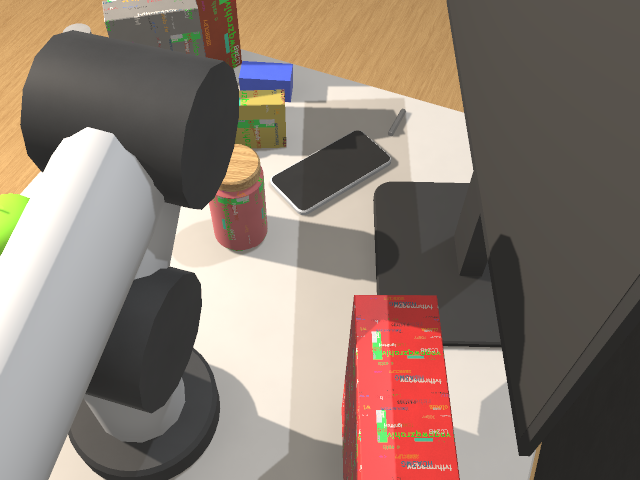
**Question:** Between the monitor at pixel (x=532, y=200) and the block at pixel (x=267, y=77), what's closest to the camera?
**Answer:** monitor

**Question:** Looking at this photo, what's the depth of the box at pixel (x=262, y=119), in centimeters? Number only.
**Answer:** 81.5

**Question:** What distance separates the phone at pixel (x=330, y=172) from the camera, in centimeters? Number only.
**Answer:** 82.3

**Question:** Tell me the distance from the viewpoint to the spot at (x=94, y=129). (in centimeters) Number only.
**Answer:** 43.0

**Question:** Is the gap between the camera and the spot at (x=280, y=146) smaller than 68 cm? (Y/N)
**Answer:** N

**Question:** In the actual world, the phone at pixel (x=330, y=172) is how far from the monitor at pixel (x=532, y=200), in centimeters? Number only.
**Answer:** 39.4

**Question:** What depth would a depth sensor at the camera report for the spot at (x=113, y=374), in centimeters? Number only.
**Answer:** 44.7

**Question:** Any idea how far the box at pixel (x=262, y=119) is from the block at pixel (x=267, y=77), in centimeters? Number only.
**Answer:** 9.5

